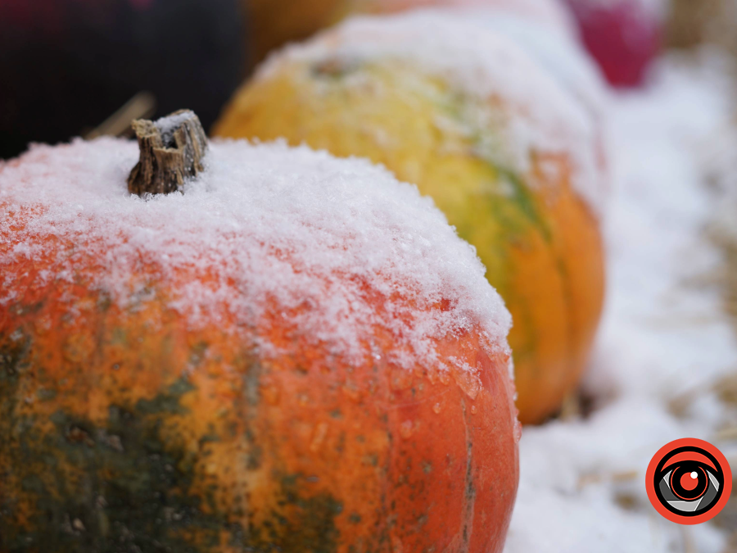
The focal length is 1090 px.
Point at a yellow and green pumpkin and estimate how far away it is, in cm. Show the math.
Position in the image: (463, 162)
Endpoints: (330, 33), (601, 304)
Size in the image = √((601 - 330)² + (304 - 33)²) = 383 px
Real size ≈ 20.4 cm
Depth = focal length · real size / size in the image = 1090 · 20.4 / 383 = 58.1 cm
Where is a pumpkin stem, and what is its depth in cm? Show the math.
Position in the image: (166, 152)
Endpoints: (139, 195), (193, 113)
Size in the image = √((193 - 139)² + (195 - 113)²) = 98 px
Real size ≈ 3.6 cm
Depth = focal length · real size / size in the image = 1090 · 3.6 / 98 = 40.0 cm
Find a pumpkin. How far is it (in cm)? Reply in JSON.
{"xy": [178, 363], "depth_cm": 35.3}
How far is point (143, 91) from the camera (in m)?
0.724
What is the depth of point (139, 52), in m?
0.706
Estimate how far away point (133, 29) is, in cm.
69.7
